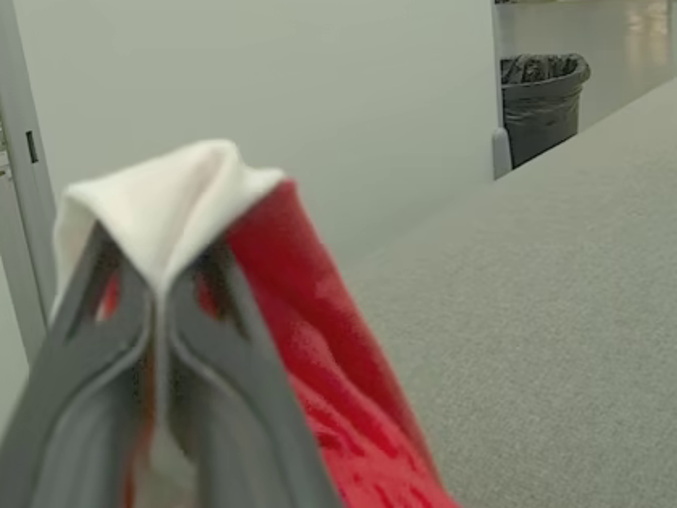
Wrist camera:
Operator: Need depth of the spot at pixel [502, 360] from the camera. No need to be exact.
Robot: 57 cm
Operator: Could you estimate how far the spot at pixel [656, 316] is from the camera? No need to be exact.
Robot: 60 cm
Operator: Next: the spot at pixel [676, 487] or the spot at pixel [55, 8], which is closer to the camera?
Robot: the spot at pixel [676, 487]
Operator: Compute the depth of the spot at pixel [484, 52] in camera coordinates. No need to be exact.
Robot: 146 cm
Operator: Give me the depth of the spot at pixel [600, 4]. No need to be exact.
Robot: 415 cm
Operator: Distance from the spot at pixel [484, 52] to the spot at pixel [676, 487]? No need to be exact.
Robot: 111 cm
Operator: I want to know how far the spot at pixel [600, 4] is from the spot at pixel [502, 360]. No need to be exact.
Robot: 397 cm
